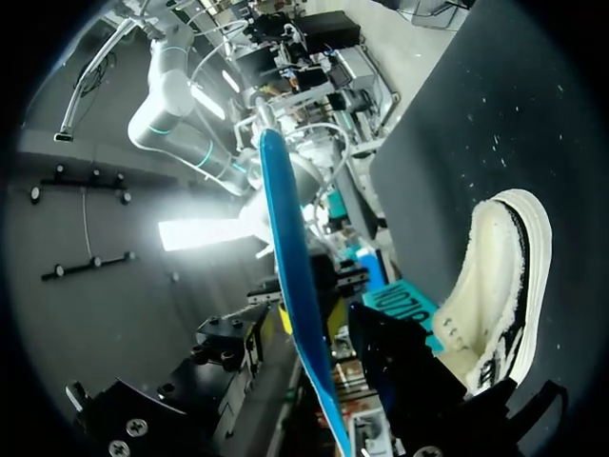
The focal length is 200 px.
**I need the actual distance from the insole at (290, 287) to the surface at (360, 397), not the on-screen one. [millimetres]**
Estimated: 3149 millimetres.

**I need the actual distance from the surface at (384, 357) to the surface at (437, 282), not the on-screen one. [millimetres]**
Estimated: 379 millimetres.

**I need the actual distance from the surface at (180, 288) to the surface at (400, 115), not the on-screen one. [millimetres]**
Estimated: 3077 millimetres.

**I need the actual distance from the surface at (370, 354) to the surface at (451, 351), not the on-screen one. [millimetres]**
Estimated: 175 millimetres.

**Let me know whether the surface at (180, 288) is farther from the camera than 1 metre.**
yep

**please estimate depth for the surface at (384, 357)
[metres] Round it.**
The camera is 0.06 metres from the surface at (384, 357).

